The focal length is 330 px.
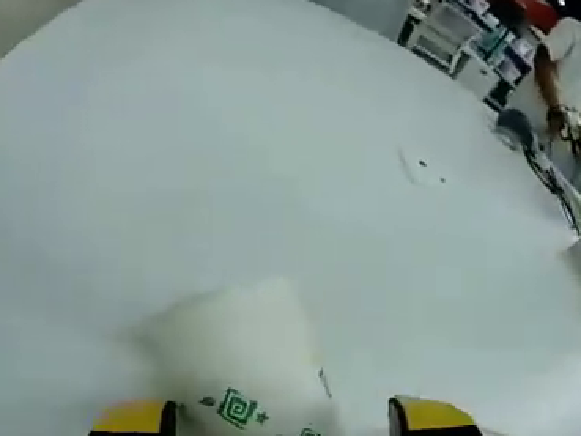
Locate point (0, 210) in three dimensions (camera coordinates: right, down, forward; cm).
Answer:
(-19.1, -1.1, 15.8)

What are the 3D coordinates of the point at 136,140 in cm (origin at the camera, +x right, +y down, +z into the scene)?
(-12.0, -6.3, 23.8)

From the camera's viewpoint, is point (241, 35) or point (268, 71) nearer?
point (268, 71)

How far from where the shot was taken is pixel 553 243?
0.53 metres

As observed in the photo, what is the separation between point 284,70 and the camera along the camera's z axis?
405 millimetres

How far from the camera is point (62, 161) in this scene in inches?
7.86

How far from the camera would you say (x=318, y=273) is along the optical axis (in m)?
0.24

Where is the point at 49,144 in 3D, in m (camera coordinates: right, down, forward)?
(-0.183, -0.062, 0.202)

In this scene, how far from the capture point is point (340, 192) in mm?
299

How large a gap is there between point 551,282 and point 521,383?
264mm

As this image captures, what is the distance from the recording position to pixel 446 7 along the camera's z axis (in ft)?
6.64

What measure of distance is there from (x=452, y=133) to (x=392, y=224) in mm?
355

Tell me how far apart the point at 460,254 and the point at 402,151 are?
0.489 feet

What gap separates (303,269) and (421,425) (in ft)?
0.51

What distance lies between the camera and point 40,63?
24.6 centimetres

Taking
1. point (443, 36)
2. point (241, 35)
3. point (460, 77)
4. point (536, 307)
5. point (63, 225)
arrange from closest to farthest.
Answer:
point (63, 225), point (536, 307), point (241, 35), point (443, 36), point (460, 77)

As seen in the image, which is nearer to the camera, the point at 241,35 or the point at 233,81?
the point at 233,81

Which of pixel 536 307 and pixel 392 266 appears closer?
pixel 392 266

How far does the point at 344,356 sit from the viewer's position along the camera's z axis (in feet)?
0.67

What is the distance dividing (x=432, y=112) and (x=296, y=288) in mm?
495

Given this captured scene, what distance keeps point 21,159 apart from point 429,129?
1.752ft

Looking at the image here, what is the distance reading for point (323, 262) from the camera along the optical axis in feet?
0.80

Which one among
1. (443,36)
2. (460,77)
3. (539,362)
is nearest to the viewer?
(539,362)
